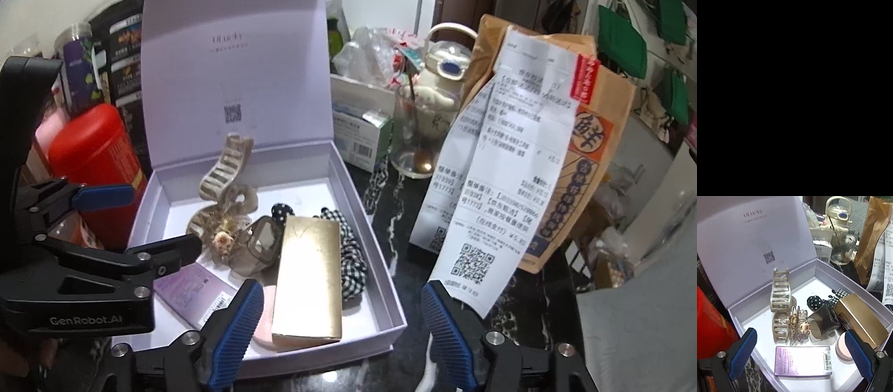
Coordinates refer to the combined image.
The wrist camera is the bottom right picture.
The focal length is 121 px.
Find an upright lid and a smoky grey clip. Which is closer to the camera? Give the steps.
Upright lid: pixel (745, 228), depth: about 16.3 cm
Smoky grey clip: pixel (781, 303), depth: about 19.4 cm
Depths: 16.3 < 19.4
Closer: upright lid
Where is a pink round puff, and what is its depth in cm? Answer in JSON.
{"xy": [843, 349], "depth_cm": 17.4}
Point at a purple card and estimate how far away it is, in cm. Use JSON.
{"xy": [802, 360], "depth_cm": 17.0}
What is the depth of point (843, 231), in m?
0.34
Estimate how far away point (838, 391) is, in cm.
14.2
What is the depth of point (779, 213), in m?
0.19
